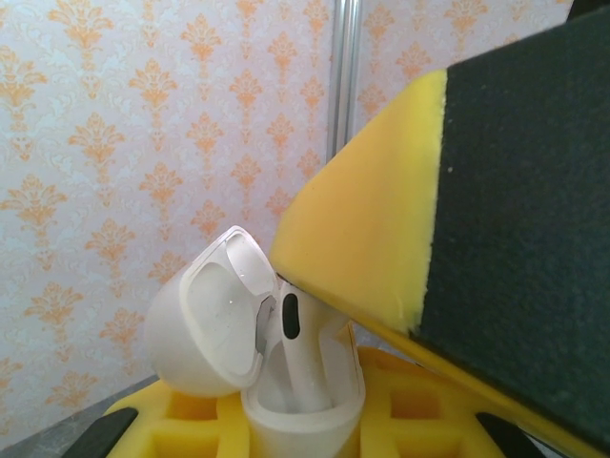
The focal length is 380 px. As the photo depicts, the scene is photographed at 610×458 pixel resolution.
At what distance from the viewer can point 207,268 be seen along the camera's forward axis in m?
0.07

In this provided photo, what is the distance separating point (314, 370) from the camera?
0.07m

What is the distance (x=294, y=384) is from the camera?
0.213 feet

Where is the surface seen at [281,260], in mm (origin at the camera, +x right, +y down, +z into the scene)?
(-3, 5, 66)

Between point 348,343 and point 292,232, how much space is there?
24 mm

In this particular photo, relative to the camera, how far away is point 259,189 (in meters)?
0.62

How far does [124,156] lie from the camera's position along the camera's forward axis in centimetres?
45.2

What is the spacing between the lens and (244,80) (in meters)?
0.55

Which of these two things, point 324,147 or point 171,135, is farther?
point 324,147

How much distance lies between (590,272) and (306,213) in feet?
0.13

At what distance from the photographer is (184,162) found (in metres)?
0.51

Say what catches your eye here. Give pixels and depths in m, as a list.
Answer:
- charging case [305, 425]: 0.058 m
- earbud [291, 320]: 0.066 m

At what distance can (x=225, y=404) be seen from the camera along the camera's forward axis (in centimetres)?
6.5

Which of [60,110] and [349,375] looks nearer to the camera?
[349,375]

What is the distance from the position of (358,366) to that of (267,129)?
1.854 ft

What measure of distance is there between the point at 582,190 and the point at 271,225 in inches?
24.80

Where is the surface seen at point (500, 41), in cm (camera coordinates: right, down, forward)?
(27.3, -25.6, 50.5)

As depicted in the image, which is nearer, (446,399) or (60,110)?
(446,399)
